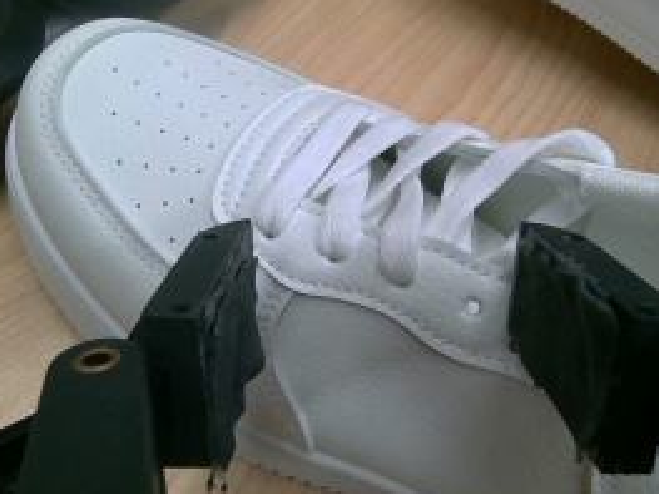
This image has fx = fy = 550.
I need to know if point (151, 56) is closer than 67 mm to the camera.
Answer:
no
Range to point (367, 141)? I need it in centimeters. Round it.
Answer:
Around 14 cm.
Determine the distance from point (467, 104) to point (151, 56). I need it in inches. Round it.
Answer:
Around 6 in.
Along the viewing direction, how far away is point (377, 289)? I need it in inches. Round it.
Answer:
Somewhere near 5 in.
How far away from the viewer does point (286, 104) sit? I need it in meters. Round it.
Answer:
It's roughly 0.15 m from the lens.
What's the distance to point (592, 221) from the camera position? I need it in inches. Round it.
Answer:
That's 5 in.
